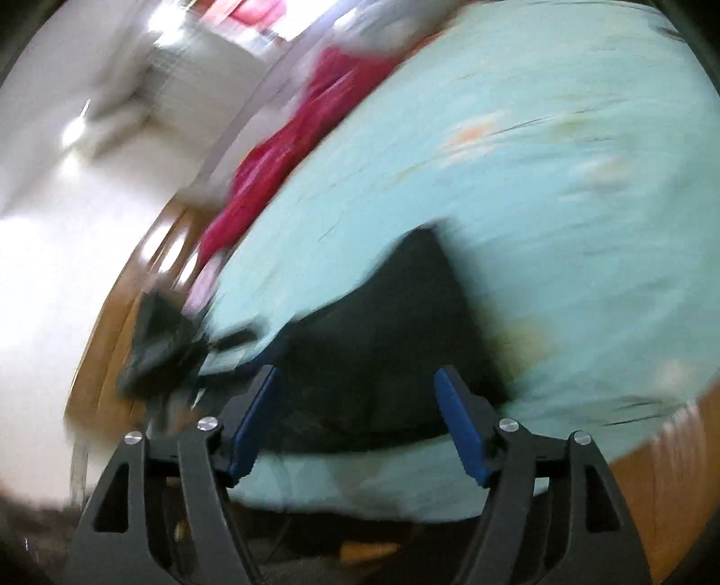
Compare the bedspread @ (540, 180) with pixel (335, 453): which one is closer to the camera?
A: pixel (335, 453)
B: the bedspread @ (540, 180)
B

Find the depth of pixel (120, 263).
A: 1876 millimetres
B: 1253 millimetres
B

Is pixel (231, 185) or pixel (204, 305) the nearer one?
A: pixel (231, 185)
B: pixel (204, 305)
B

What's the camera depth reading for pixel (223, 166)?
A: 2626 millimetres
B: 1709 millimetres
B

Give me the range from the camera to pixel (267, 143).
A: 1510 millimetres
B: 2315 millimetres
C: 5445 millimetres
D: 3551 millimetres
A

